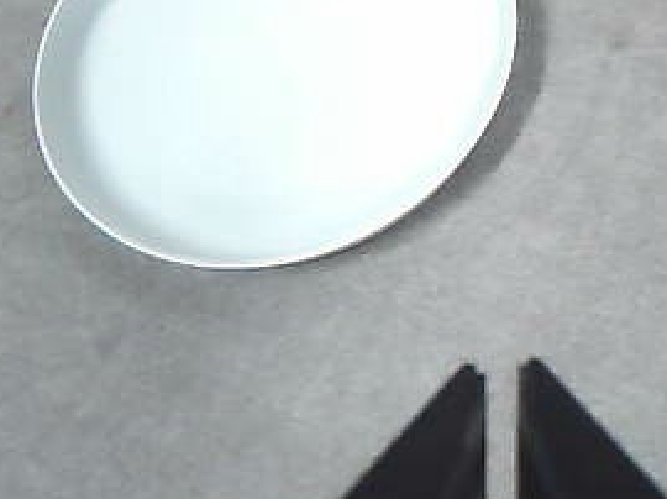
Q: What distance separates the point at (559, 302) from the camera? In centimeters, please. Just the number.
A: 37.2
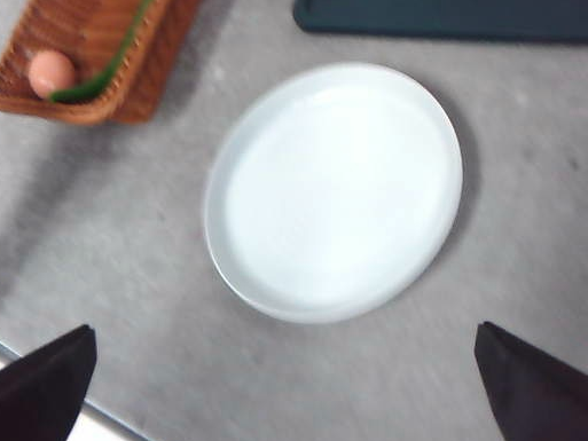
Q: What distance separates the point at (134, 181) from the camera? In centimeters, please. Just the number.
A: 45.7
